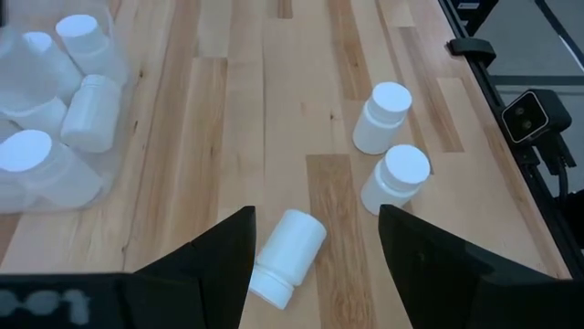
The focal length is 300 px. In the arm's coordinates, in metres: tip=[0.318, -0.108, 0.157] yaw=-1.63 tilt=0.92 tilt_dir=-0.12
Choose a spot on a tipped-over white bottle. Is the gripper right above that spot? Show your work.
Tipped-over white bottle: at (288, 252)
Spot straight below the gripper: (293, 287)
Gap right in the picture ≈ -0.004 m
Gap up in the picture ≈ 0.024 m
Picture right, in the arm's axes = (cos(yaw), sin(yaw)) = (cos(-1.63), sin(-1.63)) = (-0.059, -0.998)
Picture up, in the arm's axes = (-sin(yaw), cos(yaw)) = (0.998, -0.059)
Move = gap right · picture right + gap up · picture up = -0.004 · (-0.059, -0.998) + 0.024 · (0.998, -0.059) = (0.024, 0.003) m
New position = tip + move = (0.318, -0.108) + (0.024, 0.003) = (0.342, -0.105) m
Length of the move = √(0.024² + 0.003²) = 0.024 m
Lined up (within 0.02 m)? 0.024 ≥ 0.02, so no
